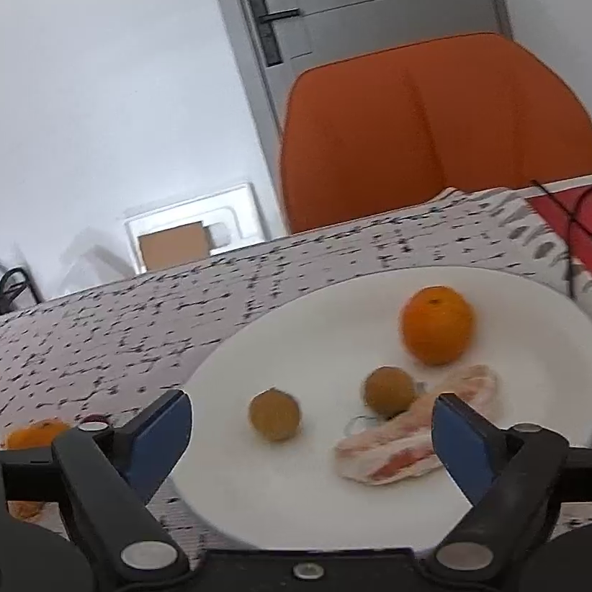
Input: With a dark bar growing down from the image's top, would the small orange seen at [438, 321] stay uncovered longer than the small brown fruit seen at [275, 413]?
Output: No
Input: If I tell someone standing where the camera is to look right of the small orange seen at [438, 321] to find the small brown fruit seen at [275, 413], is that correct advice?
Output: No
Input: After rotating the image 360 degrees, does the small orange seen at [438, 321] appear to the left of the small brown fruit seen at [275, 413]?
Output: No
